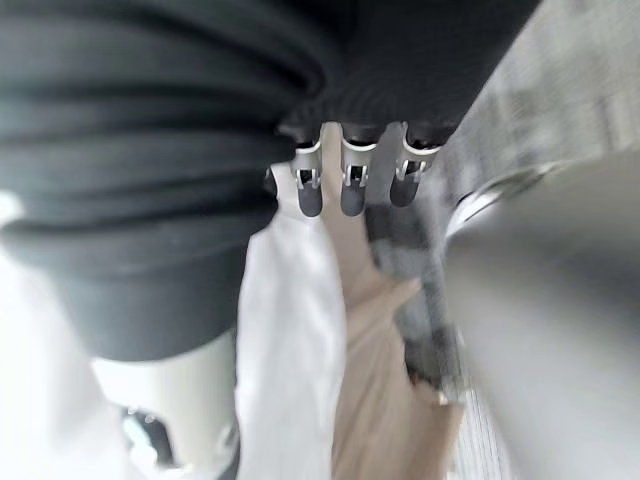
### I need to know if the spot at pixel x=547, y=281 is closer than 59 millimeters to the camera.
No

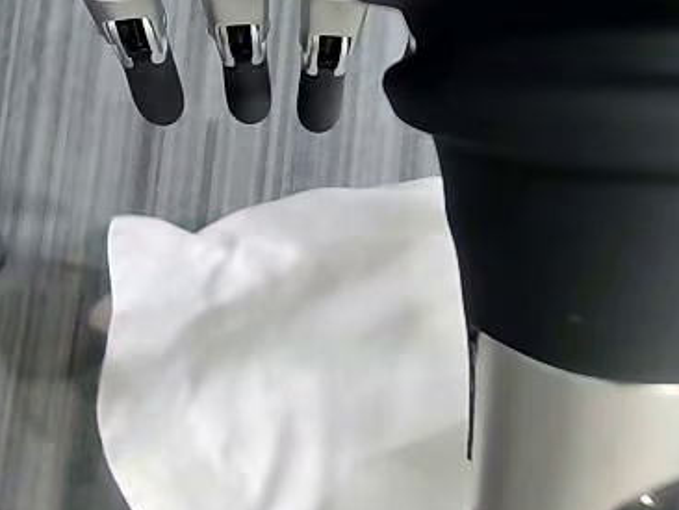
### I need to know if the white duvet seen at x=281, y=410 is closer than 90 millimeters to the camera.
No

